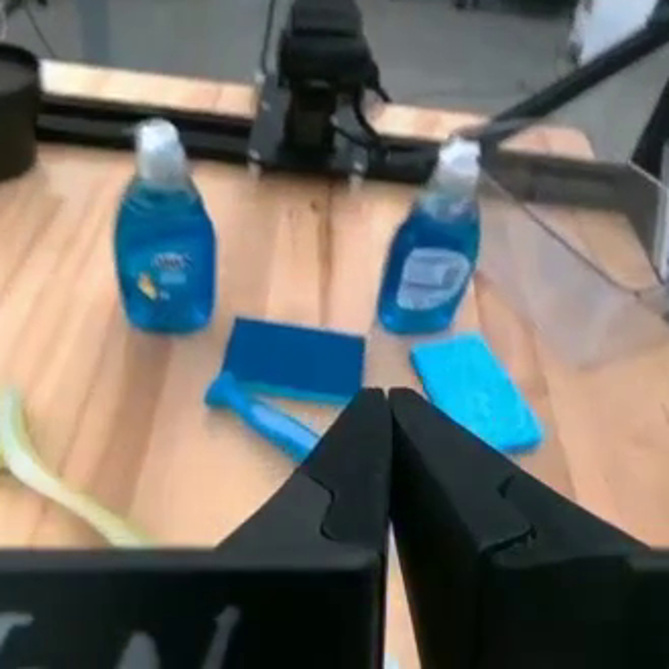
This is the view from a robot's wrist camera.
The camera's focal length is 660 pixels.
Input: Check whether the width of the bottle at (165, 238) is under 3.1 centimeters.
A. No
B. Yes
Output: A.
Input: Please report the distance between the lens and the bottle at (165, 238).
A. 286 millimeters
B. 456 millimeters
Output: B.
